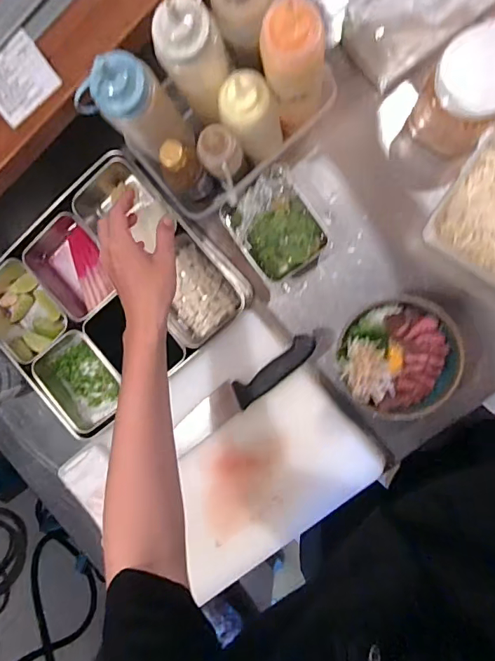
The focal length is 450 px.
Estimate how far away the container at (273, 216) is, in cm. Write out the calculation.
Edges: (248, 186), (304, 271)
Actual span: about 14.0 cm
Span in the image = sqrt((304 - 248)^2 + (271 - 186)^2) = 102 px
Distance = focal length * actual span / span in the image = 450 * 14.0 / 102 = 61.8 cm
